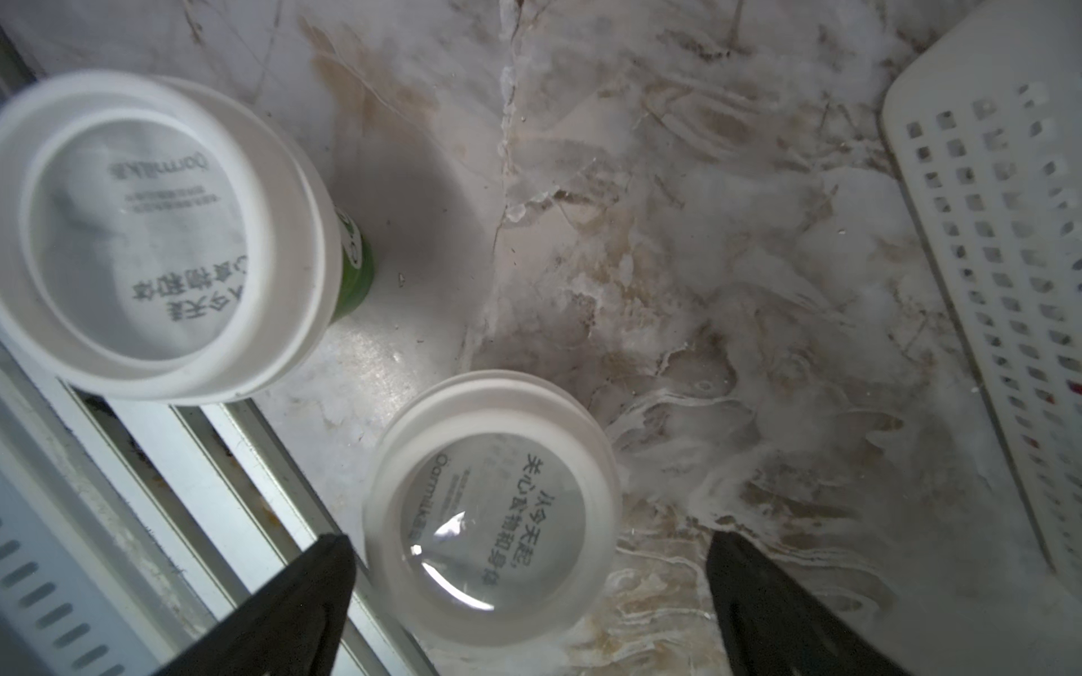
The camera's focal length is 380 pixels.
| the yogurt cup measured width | 6.3 cm |
